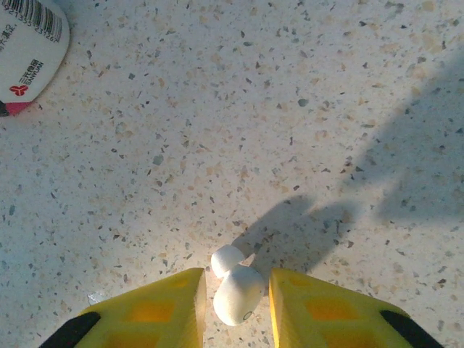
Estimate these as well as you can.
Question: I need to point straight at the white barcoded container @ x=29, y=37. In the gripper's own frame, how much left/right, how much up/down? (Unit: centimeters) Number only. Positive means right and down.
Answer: [-8.3, -7.3]

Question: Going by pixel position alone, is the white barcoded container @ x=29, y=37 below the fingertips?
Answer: no

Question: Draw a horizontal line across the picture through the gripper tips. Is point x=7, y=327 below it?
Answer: yes

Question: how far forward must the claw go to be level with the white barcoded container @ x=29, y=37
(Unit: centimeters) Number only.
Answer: 5.8

